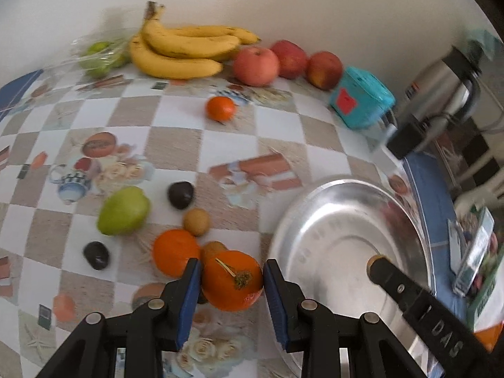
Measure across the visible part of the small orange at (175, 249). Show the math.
Real span ≈ 3.9 cm
Opposite edges: (157, 268), (191, 234)
Apparent span = √((191 - 157)² + (268 - 234)²) = 48 px
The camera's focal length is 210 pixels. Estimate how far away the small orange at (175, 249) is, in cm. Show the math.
Depth = focal length · real span / apparent span = 210 · 3.9 / 48 = 17.1 cm
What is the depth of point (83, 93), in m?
0.26
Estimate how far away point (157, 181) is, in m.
0.22
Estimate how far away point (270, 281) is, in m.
0.10
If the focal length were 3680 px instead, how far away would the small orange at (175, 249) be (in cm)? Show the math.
Depth = focal length · real span / apparent span = 3680 · 3.9 / 48 = 299.0 cm
